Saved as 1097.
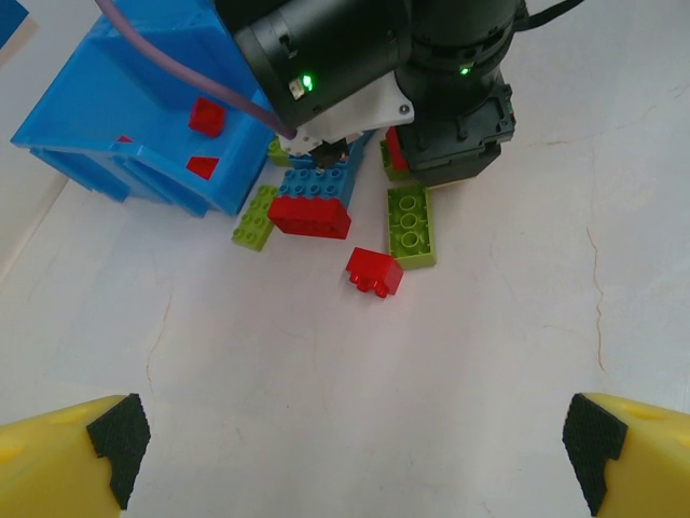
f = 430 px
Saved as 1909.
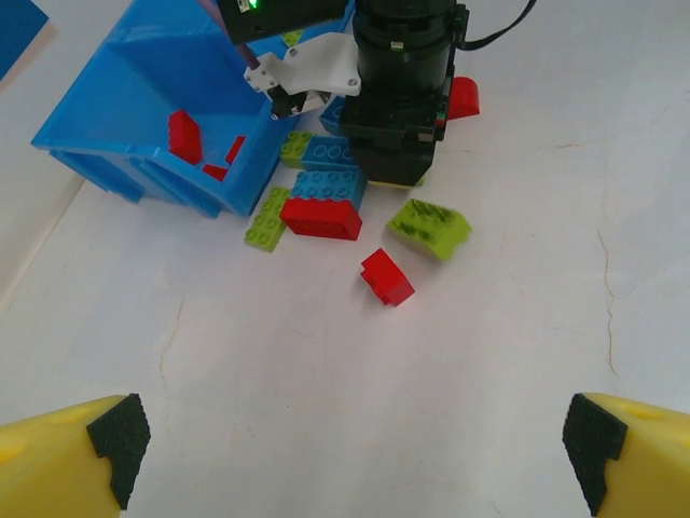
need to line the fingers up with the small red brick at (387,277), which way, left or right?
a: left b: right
b
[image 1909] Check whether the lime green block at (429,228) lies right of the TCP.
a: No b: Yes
b
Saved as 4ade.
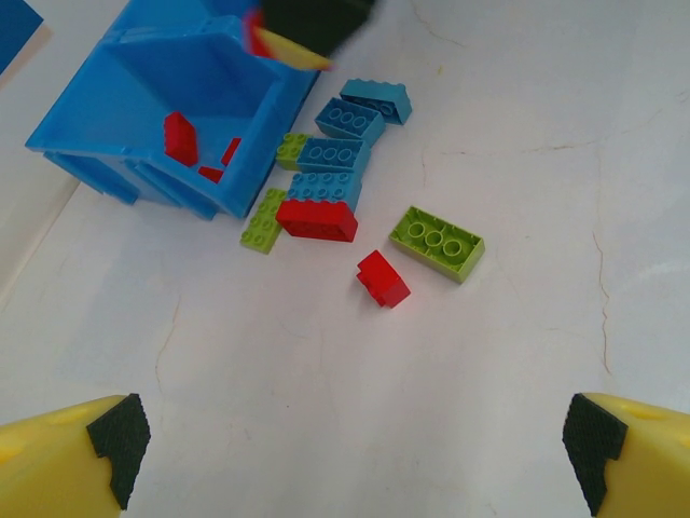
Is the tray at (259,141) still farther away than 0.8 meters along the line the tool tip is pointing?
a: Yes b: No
b
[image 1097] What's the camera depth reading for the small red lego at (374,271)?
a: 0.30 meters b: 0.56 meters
a
